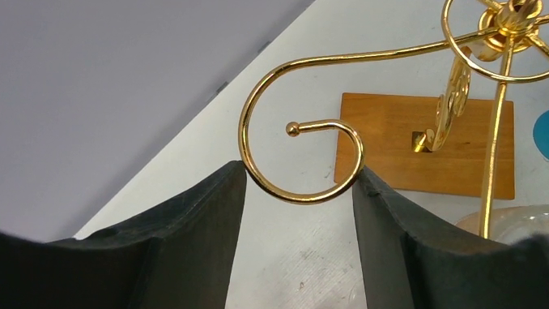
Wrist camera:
[request] 4 inches forward along the gripper axis — would that still leave it short of the gold rack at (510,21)? Yes or no?
[reply] no
[request] How far must I translate sideways so my jaws align with the gold rack? Tell me briefly.
[reply] Around 3.5 inches to the right.
